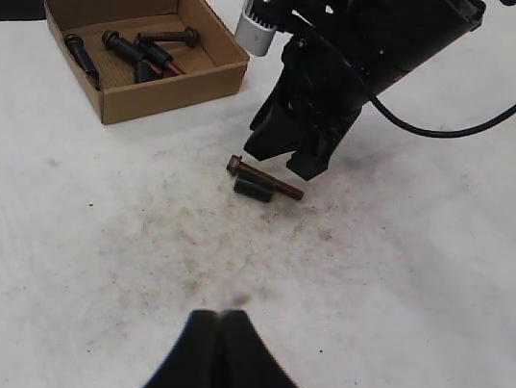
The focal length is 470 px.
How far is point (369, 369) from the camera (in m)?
0.350
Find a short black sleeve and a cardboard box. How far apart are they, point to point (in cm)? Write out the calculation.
Short black sleeve: at (254, 189), depth ≈ 41.1 cm
Cardboard box: at (175, 86), depth ≈ 44.3 cm
Difference in the image plane ≈ 12.0 cm
Depth difference = 44.3 - 41.1 = 3.2 cm
Distance = √(difference in the image plane² + depth difference²) = √(12.0² + 3.2²) = 12.4 cm
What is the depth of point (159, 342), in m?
0.332
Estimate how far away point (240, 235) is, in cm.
39.8
